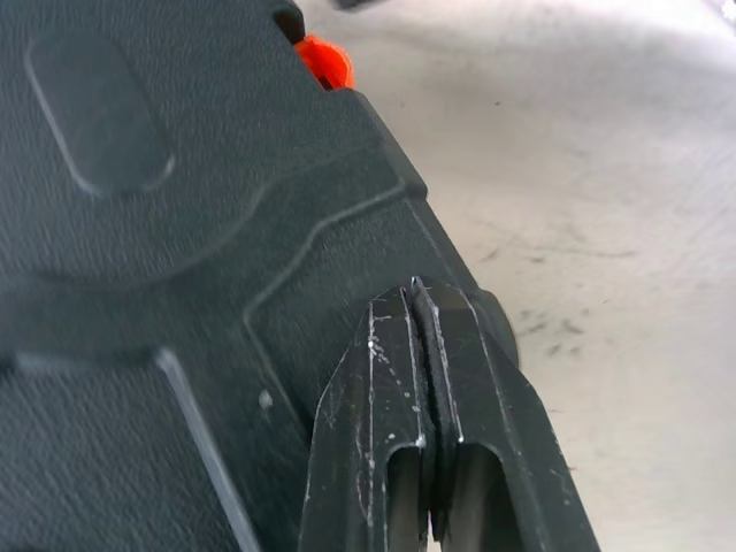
### What is the true 3D distance from pixel (x=483, y=207) to pixel (x=181, y=234) (millimeters)?
128 mm

### which one closer to camera, pixel (x=646, y=507) or pixel (x=135, y=446)?
Pixel (x=135, y=446)

### At what distance from the camera does pixel (x=278, y=512) appear (millimeters)?
74 mm

### Verify: pixel (x=181, y=234) has smaller depth from the camera than pixel (x=543, y=158). Reply YES or NO.
YES

